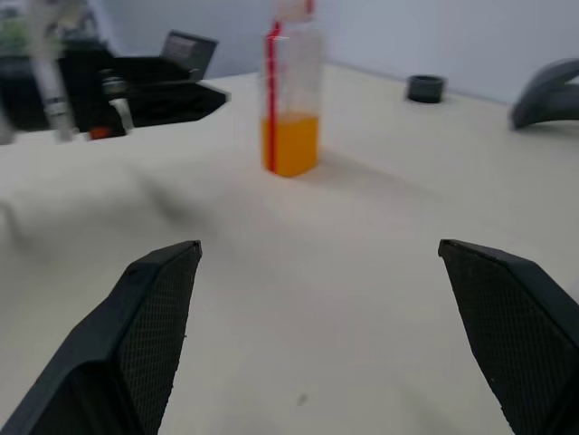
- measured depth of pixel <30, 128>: 0.228 m
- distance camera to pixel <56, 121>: 0.223 m
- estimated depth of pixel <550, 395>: 0.061 m
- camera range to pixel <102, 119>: 0.239 m
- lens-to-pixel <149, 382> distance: 0.068 m
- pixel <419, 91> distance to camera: 0.599 m
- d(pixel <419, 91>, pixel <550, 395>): 0.617 m
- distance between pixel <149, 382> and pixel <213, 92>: 0.229 m
